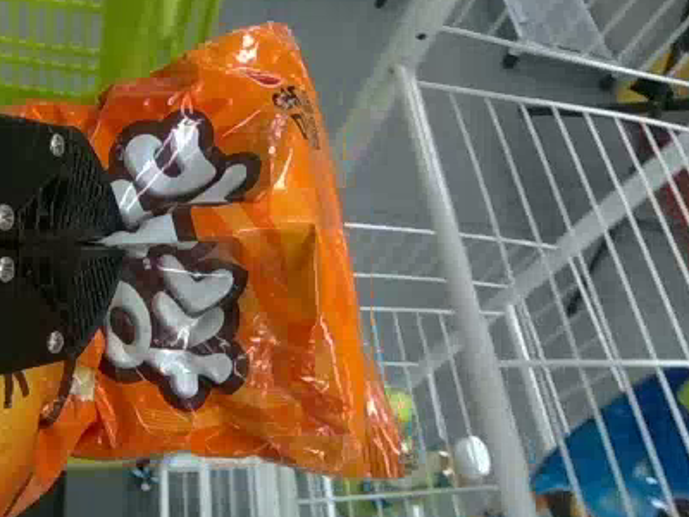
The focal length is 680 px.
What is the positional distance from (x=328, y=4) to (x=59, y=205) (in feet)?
6.48

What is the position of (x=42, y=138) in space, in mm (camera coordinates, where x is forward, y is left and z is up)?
(138, 62, 25)

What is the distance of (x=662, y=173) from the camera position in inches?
20.45

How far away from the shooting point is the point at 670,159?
51.2cm

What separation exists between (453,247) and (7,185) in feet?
0.72

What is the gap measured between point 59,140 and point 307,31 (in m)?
1.85

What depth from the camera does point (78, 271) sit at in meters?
0.15

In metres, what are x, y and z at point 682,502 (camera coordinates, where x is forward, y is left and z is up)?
(0.391, -0.195, -0.141)

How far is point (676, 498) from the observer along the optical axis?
1.291 ft

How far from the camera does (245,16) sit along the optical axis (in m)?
1.84

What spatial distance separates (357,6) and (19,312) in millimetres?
2036

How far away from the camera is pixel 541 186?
1.87 metres

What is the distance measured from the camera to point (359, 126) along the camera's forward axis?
1.370 feet

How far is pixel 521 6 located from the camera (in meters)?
2.11

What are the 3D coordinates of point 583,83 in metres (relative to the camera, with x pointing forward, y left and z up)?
(2.168, -0.770, 0.568)

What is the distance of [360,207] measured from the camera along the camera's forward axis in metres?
1.63

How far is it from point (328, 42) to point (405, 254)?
0.69 meters
